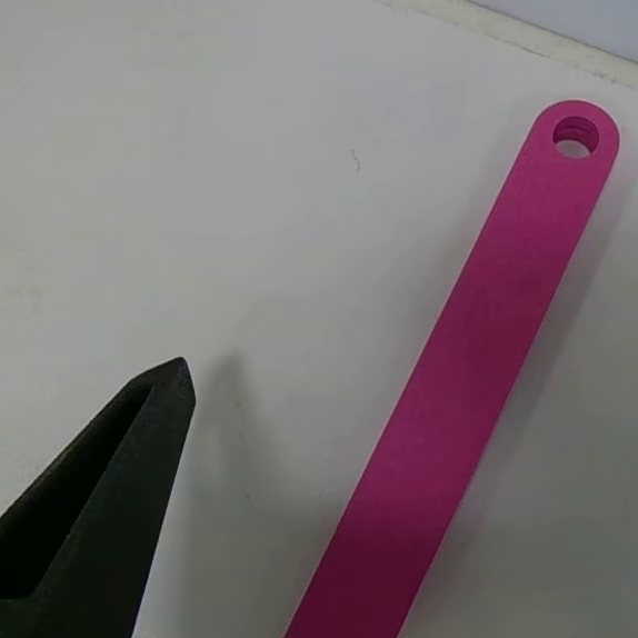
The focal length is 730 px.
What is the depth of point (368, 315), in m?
0.145
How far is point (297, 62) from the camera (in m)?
0.158
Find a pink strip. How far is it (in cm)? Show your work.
Location: (360, 592)
Edges: (402, 392), (489, 434)
Apparent span = √((489 - 402)² + (434 - 392)²) = 97 px
True span ≈ 1.8 cm
Depth = focal length · true span / apparent span = 730 · 1.8 / 97 = 13.5 cm
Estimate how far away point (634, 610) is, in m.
0.132
